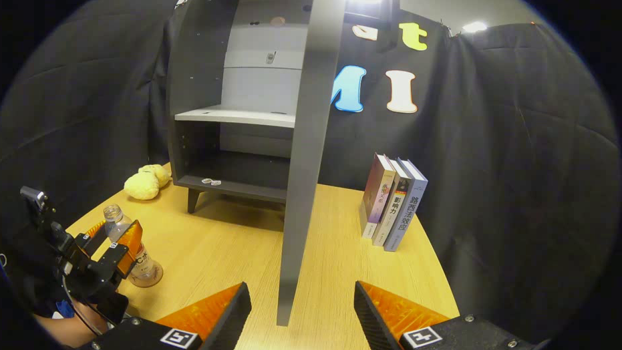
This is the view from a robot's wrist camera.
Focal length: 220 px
[request] Of the spot at (x=366, y=205) and the spot at (x=381, y=116), which lies nearer to the camera? Return JSON.
[reply] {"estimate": "spot at (x=366, y=205)"}
[request] Could you figure out which of the spot at (x=311, y=104) and the spot at (x=220, y=209) is farther away? Return JSON.
[reply] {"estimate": "spot at (x=220, y=209)"}
[request] If you measured from the camera, would the spot at (x=413, y=63) or the spot at (x=163, y=196) be closer? Return JSON.
[reply] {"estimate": "spot at (x=163, y=196)"}
[request] What depth does the camera see the spot at (x=274, y=191) at, in centimetres? Return JSON.
[reply] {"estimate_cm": 51.4}
[request] Distance of the spot at (x=220, y=209) relative to the spot at (x=274, y=191), in centimetres? Return JSON.
[reply] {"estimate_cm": 22.7}
